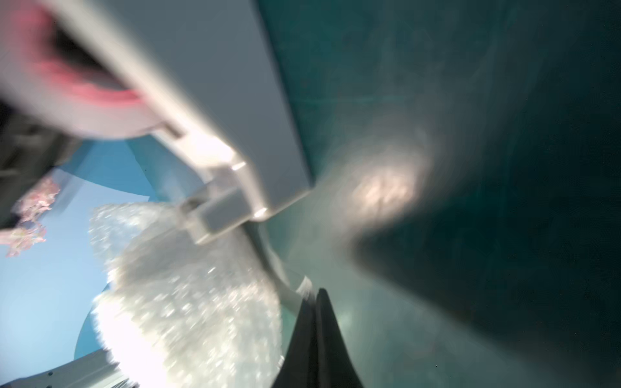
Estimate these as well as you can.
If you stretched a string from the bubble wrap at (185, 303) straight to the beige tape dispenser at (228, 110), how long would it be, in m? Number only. 0.130
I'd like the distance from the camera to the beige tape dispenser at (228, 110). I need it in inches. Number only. 2.7
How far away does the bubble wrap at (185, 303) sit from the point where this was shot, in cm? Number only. 14.1
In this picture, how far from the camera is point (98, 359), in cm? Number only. 36.5
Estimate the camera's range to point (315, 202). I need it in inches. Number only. 3.9
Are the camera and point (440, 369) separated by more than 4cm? yes
